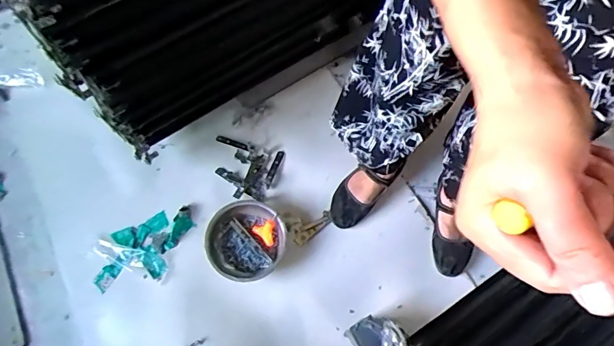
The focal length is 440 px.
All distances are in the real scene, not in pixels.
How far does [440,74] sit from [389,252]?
1.657ft

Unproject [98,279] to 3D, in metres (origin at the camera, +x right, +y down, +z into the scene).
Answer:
(-0.475, 0.243, 1.006)

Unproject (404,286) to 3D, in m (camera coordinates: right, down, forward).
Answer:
(0.225, 0.261, 1.017)

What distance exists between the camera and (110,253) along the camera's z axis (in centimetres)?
101.7

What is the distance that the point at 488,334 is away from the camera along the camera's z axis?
0.52m

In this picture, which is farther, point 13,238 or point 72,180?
point 72,180

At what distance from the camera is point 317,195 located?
1.17 metres

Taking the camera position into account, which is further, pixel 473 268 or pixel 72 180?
pixel 72 180

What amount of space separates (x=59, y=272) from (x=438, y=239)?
88.1 cm

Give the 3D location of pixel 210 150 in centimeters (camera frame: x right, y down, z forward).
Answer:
(-25.7, -6.1, 117.9)

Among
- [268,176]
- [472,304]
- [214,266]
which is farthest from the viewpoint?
[268,176]

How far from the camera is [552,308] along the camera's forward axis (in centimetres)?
47.3

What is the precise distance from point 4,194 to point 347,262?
0.84 meters

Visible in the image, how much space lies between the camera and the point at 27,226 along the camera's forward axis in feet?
3.50

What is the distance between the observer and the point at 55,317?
0.98 m

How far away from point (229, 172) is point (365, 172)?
0.34 metres

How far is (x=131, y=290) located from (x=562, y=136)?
3.311 feet

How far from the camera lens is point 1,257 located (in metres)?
1.01

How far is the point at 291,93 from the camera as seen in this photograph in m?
1.23

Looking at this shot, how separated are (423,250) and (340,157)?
33.1cm

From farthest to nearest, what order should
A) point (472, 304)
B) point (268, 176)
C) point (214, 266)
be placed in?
1. point (268, 176)
2. point (214, 266)
3. point (472, 304)

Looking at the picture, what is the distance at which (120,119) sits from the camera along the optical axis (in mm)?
833

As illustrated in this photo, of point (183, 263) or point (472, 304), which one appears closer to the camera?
point (472, 304)
